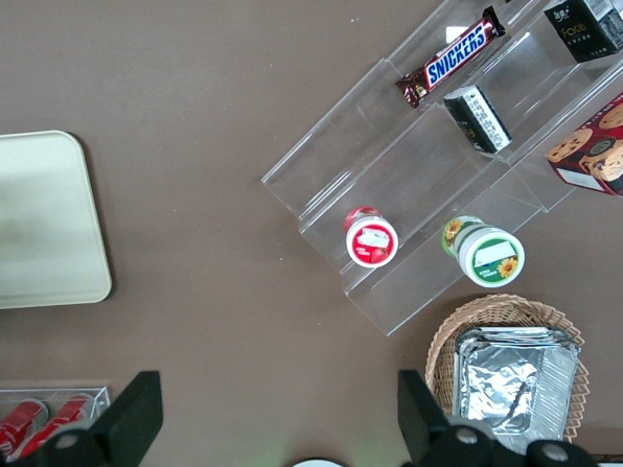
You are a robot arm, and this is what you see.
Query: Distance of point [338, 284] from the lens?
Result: Estimated at 63.2 cm.
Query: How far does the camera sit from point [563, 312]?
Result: 62.8 cm or so.
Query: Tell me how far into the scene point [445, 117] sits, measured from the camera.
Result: I'd estimate 56.4 cm.
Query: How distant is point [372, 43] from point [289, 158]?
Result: approx 18.4 cm
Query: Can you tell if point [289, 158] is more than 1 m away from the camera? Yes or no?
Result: no
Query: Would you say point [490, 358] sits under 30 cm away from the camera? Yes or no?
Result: no
